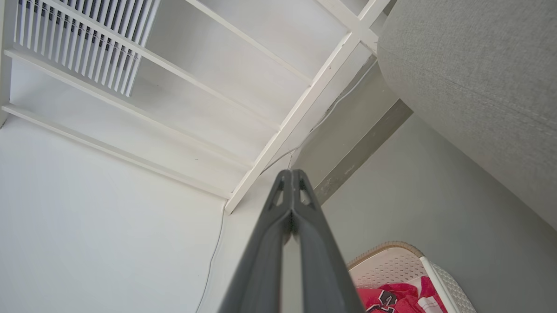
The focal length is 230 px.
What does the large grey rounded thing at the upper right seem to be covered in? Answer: It seems to be covered in woven fabric.
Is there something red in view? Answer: Yes, there is something red in view.
Along the viewing direction, how far away is the spot at (231, 220), in millimetres? Leave out the unit. Answer: 1020
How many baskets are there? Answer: Just one.
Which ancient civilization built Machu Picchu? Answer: The Inca civilization built Machu Picchu.
So how far away from us is the basket at pixel (395, 265) in this picture, in millimetres? Leave out the unit. Answer: 421
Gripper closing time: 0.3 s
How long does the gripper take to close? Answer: The gripper takes 0.3 s to close.
